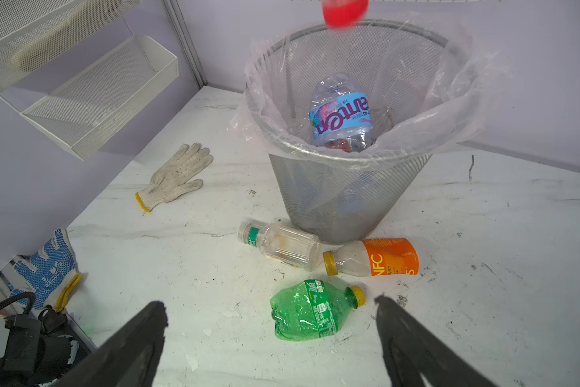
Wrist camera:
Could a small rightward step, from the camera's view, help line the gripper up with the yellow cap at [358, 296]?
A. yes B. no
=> A
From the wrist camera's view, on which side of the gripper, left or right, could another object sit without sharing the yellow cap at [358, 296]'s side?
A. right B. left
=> B
